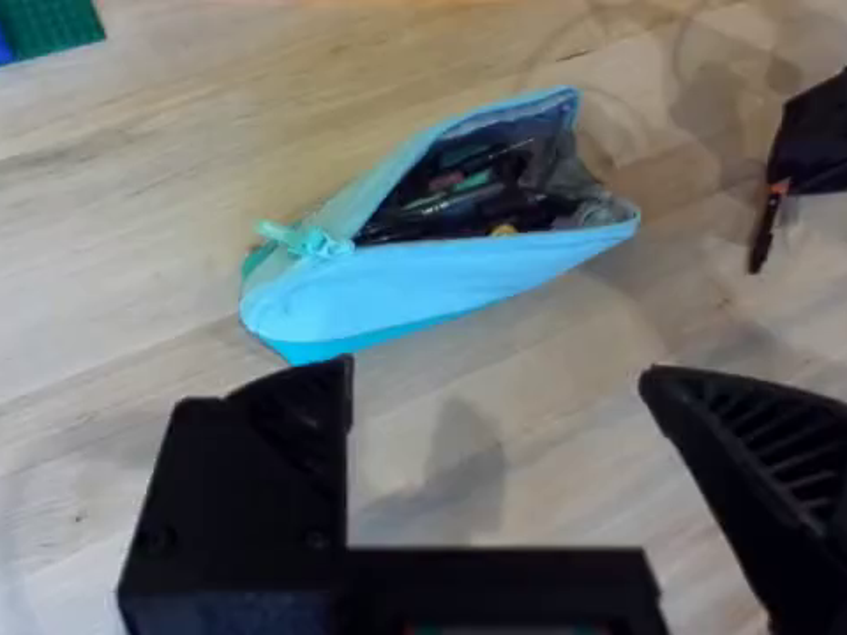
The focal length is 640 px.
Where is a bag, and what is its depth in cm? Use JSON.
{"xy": [336, 293], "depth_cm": 33.8}
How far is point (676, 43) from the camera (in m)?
0.496
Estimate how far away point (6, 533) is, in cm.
34.3
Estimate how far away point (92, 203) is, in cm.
38.5
